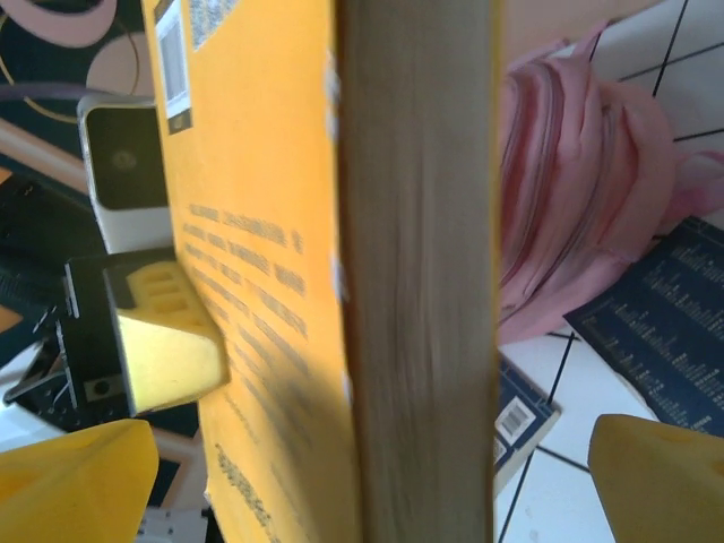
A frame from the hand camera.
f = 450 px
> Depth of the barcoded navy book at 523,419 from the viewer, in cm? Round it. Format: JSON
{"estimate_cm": 39}
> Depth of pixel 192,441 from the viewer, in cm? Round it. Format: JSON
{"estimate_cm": 78}
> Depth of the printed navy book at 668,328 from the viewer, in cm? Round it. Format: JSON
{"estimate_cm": 32}
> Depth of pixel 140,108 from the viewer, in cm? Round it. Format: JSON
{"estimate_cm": 18}
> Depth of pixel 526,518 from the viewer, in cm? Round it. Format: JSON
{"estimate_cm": 36}
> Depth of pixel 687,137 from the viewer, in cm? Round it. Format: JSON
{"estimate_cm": 39}
